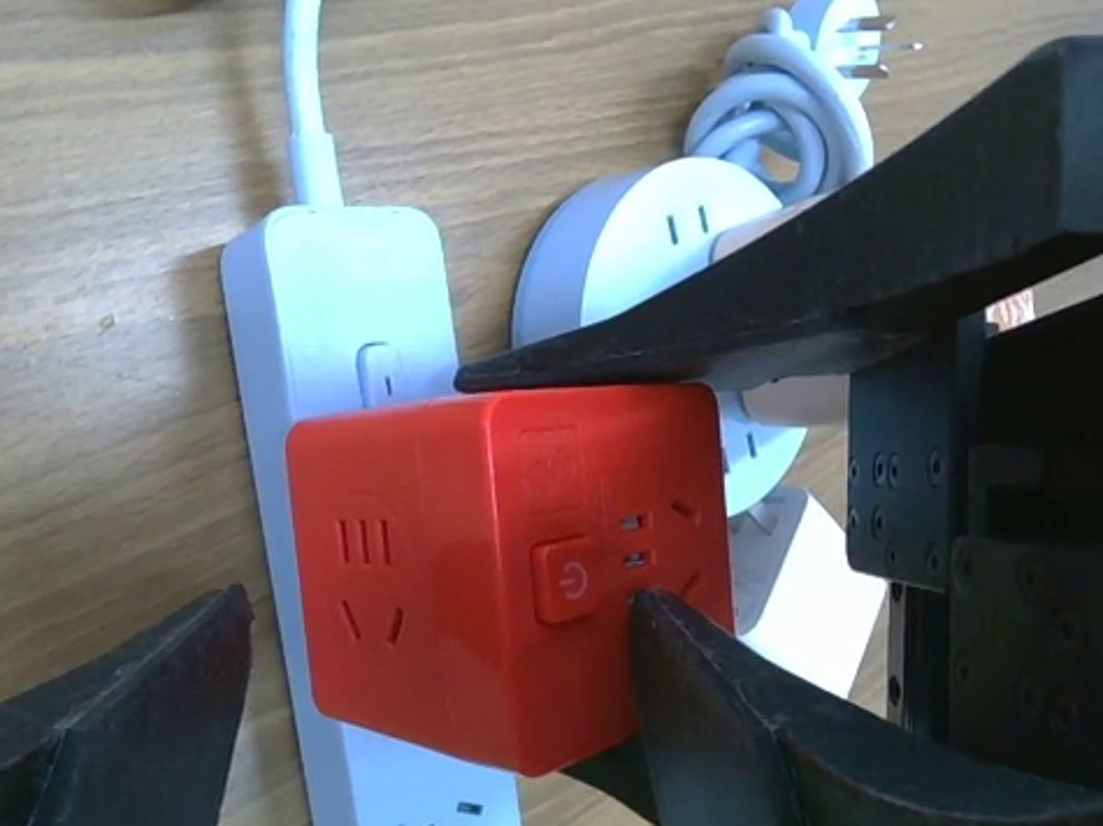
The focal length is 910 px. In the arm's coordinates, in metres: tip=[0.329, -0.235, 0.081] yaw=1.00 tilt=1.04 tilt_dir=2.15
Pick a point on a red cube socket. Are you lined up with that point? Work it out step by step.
Red cube socket: at (419, 509)
Where the gripper would land, going straight down: (437, 608)
Error right in the picture ≈ -0.005 m
Error up in the picture ≈ 0.016 m
Picture right, in the arm's axes = (cos(yaw), sin(yaw)) = (cos(1.00), sin(1.00)) = (0.540, 0.841)
Picture up, in the arm's axes = (-sin(yaw), cos(yaw)) = (-0.841, 0.540)
Move = error right × picture right + error up × picture up = -0.005 × (0.540, 0.841) + 0.016 × (-0.841, 0.540) = (-0.016, 0.004) m
Goal = tip + move = (0.329, -0.235) + (-0.016, 0.004) = (0.313, -0.231) m
Distance to move = √((-0.016)² + 0.004²) = 0.016 m
Lined up (within 0.02 m)? 0.016 < 0.02, so yes
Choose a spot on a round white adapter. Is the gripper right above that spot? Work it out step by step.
Round white adapter: at (642, 254)
Where the gripper would land, going straight down: (437, 608)
Error right in the picture ≈ 0.088 m
Error up in the picture ≈ 0.083 m
Picture right, in the arm's axes = (cos(yaw), sin(yaw)) = (cos(1.00), sin(1.00)) = (0.540, 0.841)
Picture up, in the arm's axes = (-sin(yaw), cos(yaw)) = (-0.841, 0.540)
Move = error right × picture right + error up × picture up = 0.088 × (0.540, 0.841) + 0.083 × (-0.841, 0.540) = (-0.022, 0.119) m
Goal = tip + move = (0.329, -0.235) + (-0.022, 0.119) = (0.307, -0.116) m
Distance to move = √((-0.022)² + 0.119²) = 0.121 m
Lined up (within 0.02 m)? 0.121 ≥ 0.02, so no
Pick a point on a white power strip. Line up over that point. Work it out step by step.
White power strip: at (340, 288)
Where the gripper would land, going straight down: (437, 608)
Error right in the picture ≈ 0.004 m
Error up in the picture ≈ 0.062 m
Picture right, in the arm's axes = (cos(yaw), sin(yaw)) = (cos(1.00), sin(1.00)) = (0.540, 0.841)
Picture up, in the arm's axes = (-sin(yaw), cos(yaw)) = (-0.841, 0.540)
Move = error right × picture right + error up × picture up = 0.004 × (0.540, 0.841) + 0.062 × (-0.841, 0.540) = (-0.050, 0.037) m
Goal = tip + move = (0.329, -0.235) + (-0.050, 0.037) = (0.279, -0.198) m
Distance to move = √((-0.050)² + 0.037²) = 0.062 m
Lined up before moving (within 0.02 m)? 0.062 ≥ 0.02, so no
